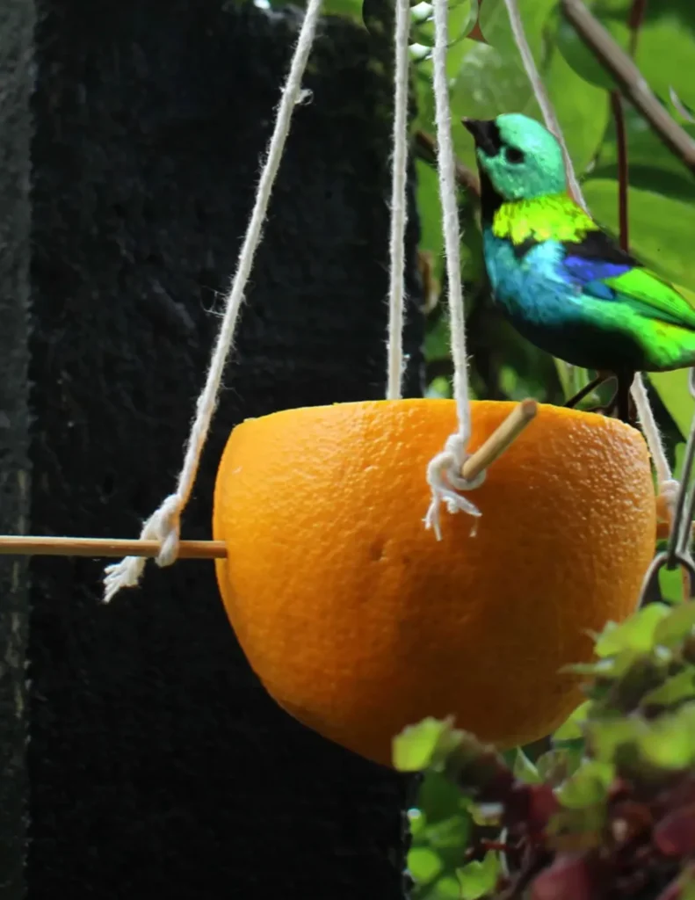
The distance from the camera to the halved orange at (x=418, y=591) is 26.2 centimeters.
Straight-line distance, the halved orange at (x=418, y=591) to the wooden skewer at (x=501, y=439): 3.6 centimeters.
Measured in 3D, the distance from point (x=255, y=535) to point (x=126, y=511) is 9.8 centimeters.
In this image, the depth of the wooden skewer at (x=501, y=439) is roughly 24.4 centimeters.
The straight-line distance between point (x=665, y=337) and point (x=168, y=23) is 17.6 centimeters.
By my estimate, point (x=168, y=23) is 38.2 centimeters from the camera.
